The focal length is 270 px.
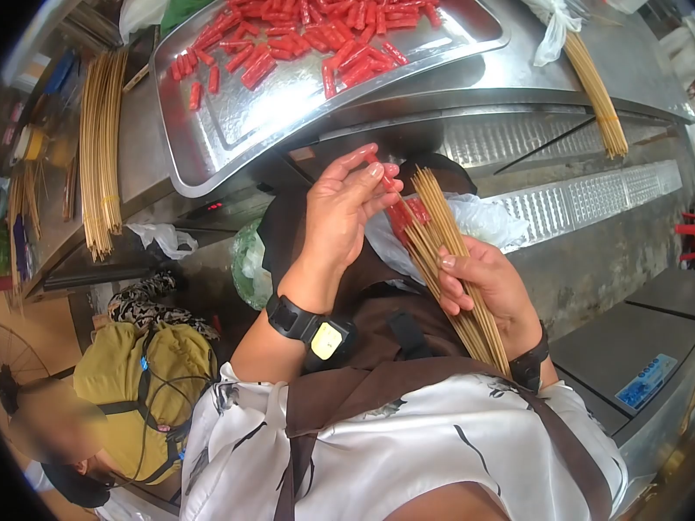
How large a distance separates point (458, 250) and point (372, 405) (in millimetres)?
169

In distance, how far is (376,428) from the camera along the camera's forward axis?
6.49 inches

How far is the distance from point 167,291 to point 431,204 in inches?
44.48

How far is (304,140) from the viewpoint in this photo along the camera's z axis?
31.6 cm

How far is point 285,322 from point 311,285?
4.8 centimetres

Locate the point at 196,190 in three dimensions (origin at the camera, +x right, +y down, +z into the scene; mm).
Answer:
(-140, -62, 211)

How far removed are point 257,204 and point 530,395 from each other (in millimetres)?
732

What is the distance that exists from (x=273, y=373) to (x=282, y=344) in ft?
0.117

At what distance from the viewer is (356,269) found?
1.203 ft

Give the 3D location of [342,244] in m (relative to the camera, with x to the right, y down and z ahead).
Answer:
(-0.005, -0.015, 0.258)

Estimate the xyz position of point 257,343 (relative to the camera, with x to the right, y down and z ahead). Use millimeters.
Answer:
(-101, 92, 276)

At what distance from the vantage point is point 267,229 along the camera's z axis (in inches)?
21.23

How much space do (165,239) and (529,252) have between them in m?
1.272

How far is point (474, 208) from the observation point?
1.114ft

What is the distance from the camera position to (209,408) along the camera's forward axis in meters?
0.212

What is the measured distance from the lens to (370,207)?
289 millimetres

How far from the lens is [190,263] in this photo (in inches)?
42.95

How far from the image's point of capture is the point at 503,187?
3.129 ft
